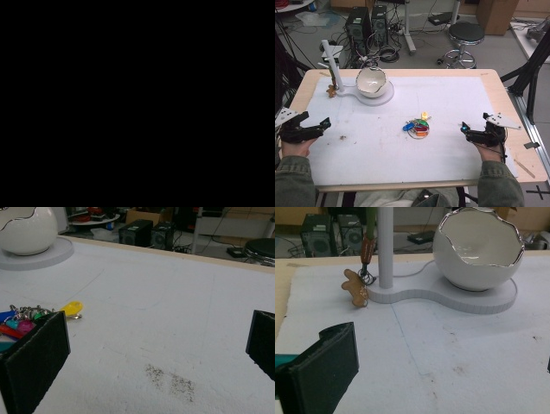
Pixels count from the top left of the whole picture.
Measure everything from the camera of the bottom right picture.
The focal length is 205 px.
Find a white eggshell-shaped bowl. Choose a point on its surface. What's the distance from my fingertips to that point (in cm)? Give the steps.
Where the fingertips would meet: pixel (450, 333), depth ≈ 11.4 cm
White eggshell-shaped bowl: pixel (478, 249), depth ≈ 36.4 cm
Ahead = object depth - fingertip depth = 36.4 - 11.4 = 25.0 cm
Right of the fingertips ≈ 7.2 cm
Down from the fingertips ≈ -13.3 cm
Straight-line distance = √(ahead² + right² + down²) = √(25.0² + 7.2² + (-13.3)²) = 29.2 cm
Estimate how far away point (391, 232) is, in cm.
25.7
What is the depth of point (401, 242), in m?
2.195
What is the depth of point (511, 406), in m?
0.196
